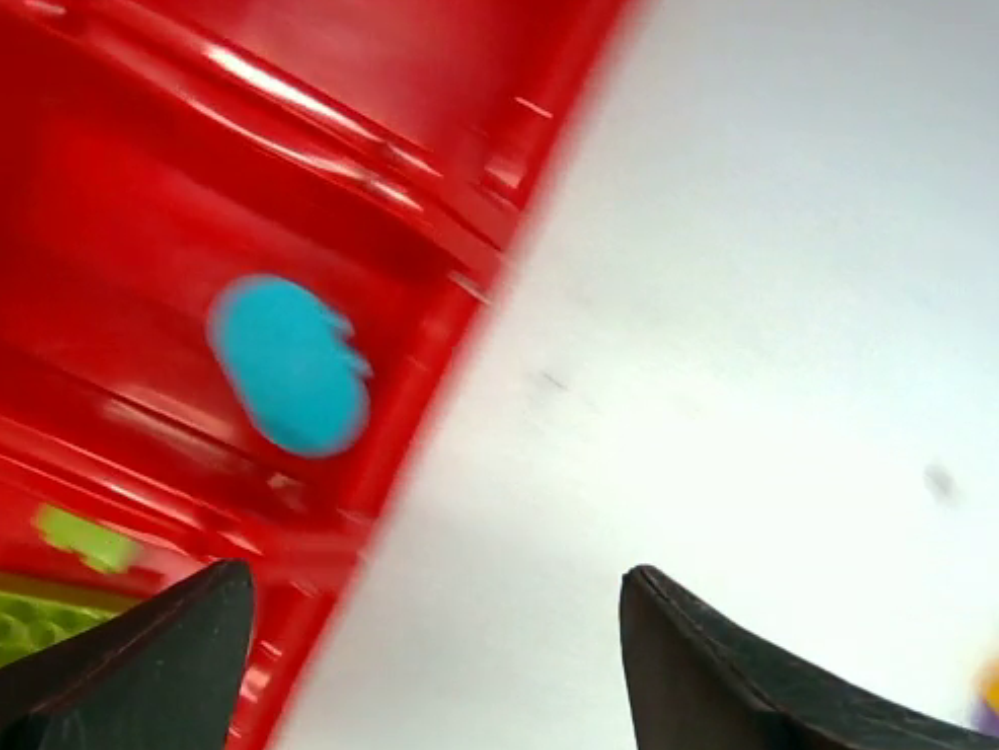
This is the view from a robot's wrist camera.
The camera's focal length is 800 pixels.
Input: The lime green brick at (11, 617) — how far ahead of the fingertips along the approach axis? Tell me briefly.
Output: The lime green brick at (11, 617): 0.065 m.
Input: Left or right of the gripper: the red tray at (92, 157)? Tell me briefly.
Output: Hmm, left.
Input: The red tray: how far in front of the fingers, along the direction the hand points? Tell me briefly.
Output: 0.185 m.
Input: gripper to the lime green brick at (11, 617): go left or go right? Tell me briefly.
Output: Left!
